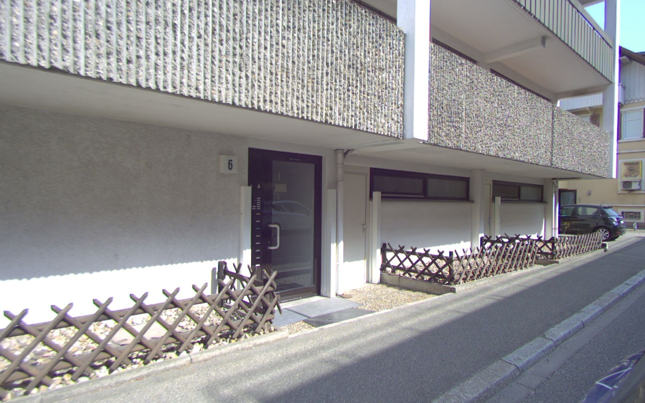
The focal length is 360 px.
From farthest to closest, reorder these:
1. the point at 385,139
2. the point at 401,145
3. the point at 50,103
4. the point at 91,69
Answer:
the point at 401,145 → the point at 385,139 → the point at 50,103 → the point at 91,69

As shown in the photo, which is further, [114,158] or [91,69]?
[114,158]

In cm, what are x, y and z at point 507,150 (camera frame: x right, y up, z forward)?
(327, 87, 651)

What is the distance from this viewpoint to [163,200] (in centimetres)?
419

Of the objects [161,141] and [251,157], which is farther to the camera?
[251,157]

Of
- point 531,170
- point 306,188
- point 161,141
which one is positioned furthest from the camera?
point 531,170

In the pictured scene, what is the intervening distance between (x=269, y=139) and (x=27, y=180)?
2743 millimetres

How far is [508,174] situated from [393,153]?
5.62 meters

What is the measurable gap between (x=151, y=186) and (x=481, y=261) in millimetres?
6528

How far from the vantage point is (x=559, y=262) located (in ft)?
28.2

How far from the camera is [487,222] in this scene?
9.86m

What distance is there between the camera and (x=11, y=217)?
3.31 metres

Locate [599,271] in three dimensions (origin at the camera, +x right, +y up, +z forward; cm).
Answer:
(580, -141, 774)

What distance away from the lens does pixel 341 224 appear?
584cm

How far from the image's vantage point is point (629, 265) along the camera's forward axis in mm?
8666

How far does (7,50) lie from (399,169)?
6.24 metres

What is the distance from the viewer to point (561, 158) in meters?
8.22

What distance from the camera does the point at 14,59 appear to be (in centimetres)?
215

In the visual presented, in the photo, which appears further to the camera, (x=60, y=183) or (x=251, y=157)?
(x=251, y=157)

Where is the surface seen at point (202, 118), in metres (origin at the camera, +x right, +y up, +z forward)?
(-1.29, 0.86, 3.91)

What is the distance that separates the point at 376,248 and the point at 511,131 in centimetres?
314

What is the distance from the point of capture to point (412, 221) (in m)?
7.59

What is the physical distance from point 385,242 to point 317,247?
66.5 inches
